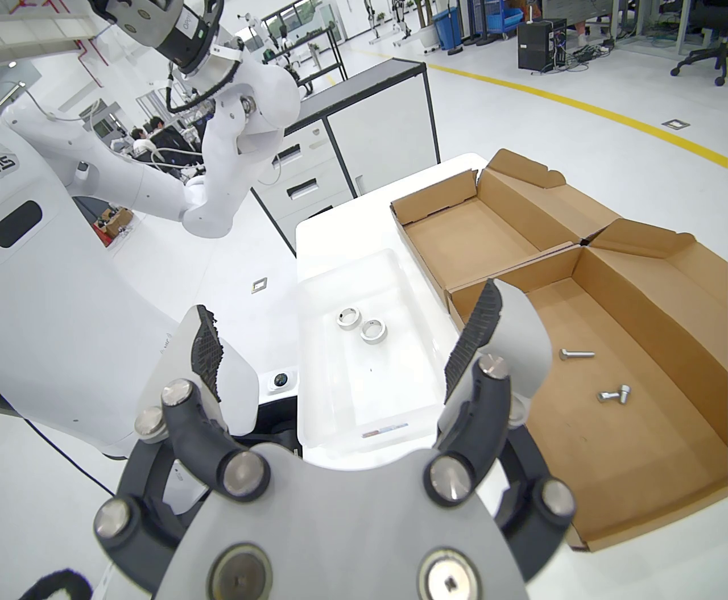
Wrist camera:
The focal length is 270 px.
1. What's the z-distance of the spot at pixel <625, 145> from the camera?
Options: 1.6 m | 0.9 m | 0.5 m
1.6 m
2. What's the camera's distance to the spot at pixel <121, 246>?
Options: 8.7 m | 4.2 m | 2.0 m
4.2 m
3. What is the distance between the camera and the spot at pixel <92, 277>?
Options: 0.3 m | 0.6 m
0.3 m
